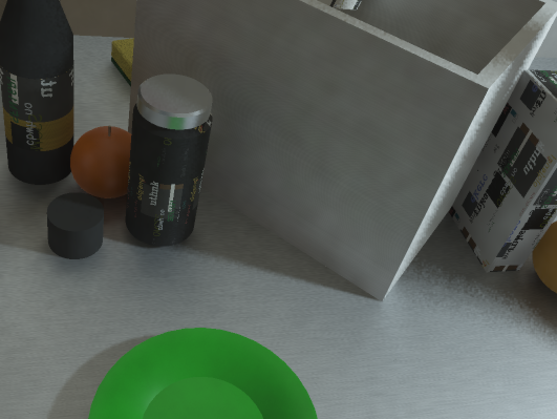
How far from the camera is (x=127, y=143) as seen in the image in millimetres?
552

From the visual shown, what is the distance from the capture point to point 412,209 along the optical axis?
1.619 feet

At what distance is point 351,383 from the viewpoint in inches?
19.45

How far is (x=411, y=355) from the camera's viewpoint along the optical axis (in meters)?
0.53

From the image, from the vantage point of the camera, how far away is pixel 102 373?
1.489 feet

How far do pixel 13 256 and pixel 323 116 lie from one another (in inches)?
10.84

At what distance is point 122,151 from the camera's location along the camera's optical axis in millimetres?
544

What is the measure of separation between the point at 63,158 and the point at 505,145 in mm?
399

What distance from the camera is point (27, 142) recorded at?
1.769 ft

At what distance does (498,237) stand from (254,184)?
0.23 m

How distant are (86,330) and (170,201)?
4.64 inches

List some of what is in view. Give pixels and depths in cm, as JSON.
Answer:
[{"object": "jar", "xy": [167, 158], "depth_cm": 47.7}, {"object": "cylinder", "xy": [75, 225], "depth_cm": 50.3}, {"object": "box", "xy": [529, 168], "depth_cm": 55.3}, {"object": "bottle", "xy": [36, 59], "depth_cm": 48.5}]

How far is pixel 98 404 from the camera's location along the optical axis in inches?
16.53

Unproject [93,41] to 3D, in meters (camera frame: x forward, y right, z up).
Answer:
(0.769, -0.229, 0.208)

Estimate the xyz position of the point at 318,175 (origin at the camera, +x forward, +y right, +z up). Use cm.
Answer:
(52.8, 3.3, 2.8)
